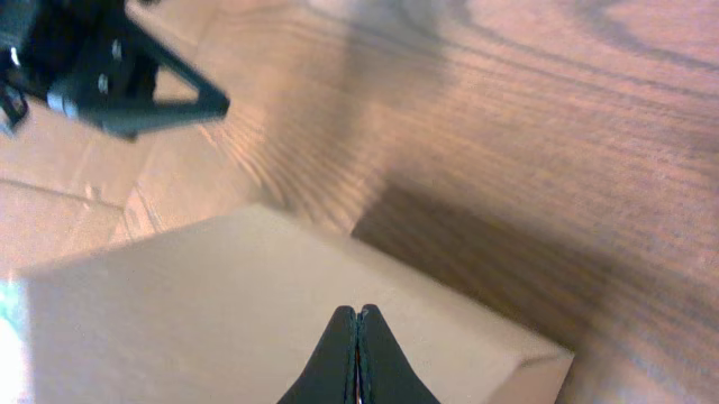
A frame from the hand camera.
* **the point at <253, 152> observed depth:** 48.3 cm
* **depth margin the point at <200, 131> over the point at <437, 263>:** 35.7 cm
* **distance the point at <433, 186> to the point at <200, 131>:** 48.1 cm
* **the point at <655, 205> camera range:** 19.0 cm
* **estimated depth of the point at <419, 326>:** 15.7 cm
